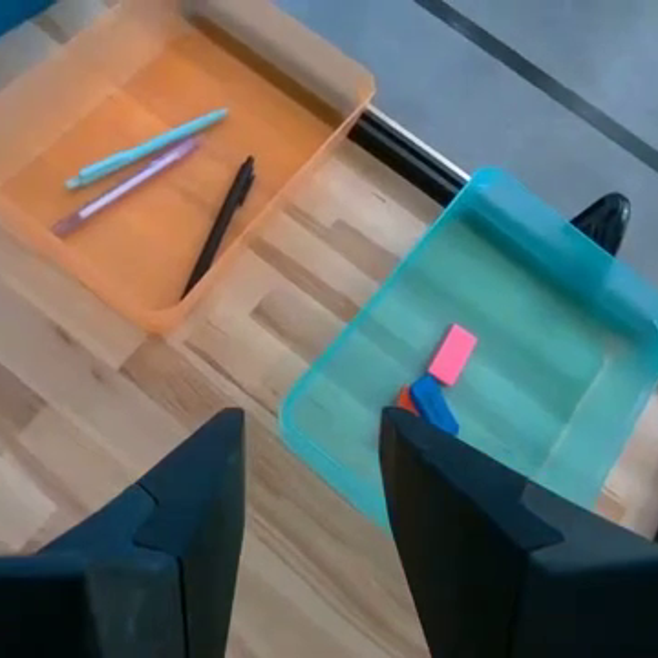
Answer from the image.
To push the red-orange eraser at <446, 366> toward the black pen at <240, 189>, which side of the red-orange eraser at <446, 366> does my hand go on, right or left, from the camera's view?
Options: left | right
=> right
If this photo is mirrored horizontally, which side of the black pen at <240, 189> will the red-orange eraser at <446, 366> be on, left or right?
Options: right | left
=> left
